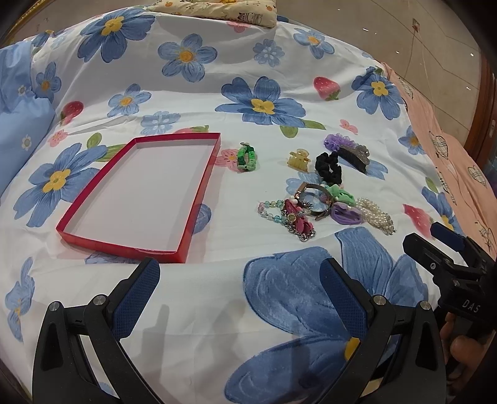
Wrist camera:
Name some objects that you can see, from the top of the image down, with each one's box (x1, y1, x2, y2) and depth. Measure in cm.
- purple scrunchie: [323, 133, 358, 152]; 41.6 cm
- red box lid: [56, 133, 221, 263]; 26.8 cm
- beaded bracelet: [237, 143, 257, 171]; 34.2 cm
- black hair clip: [338, 145, 370, 174]; 36.4 cm
- black scrunchie: [315, 152, 342, 186]; 32.2 cm
- brown strap watch: [294, 182, 334, 221]; 25.8 cm
- green scrunchie: [323, 184, 356, 207]; 27.5 cm
- beaded bracelet: [356, 198, 396, 235]; 27.0 cm
- beaded bracelet: [258, 199, 316, 242]; 24.1 cm
- purple scrunchie: [330, 202, 363, 225]; 25.7 cm

